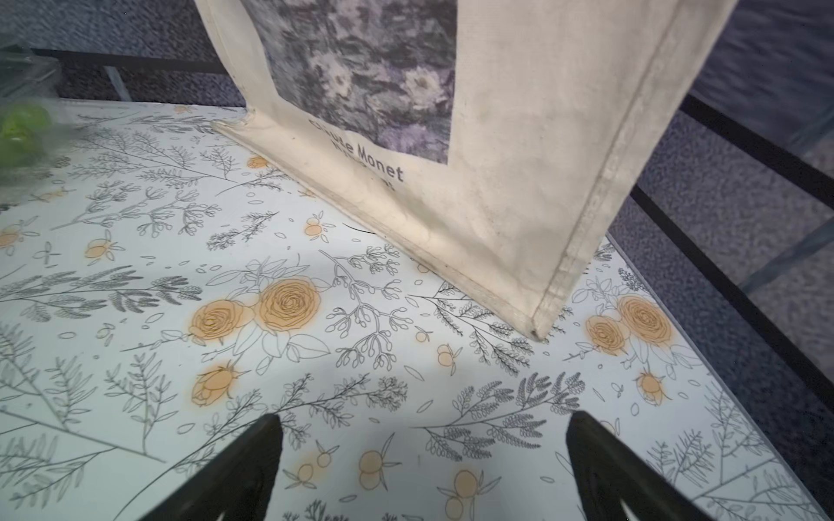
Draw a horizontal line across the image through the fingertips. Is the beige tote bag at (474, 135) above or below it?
The beige tote bag at (474, 135) appears above the fingertips in the image.

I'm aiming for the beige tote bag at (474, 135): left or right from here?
I'm going with right.

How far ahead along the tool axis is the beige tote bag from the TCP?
125 mm forward.

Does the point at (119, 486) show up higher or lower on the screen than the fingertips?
In the frame, the point at (119, 486) appears lower than the fingertips.

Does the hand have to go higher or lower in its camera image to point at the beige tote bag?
It has to go up to point at the beige tote bag.

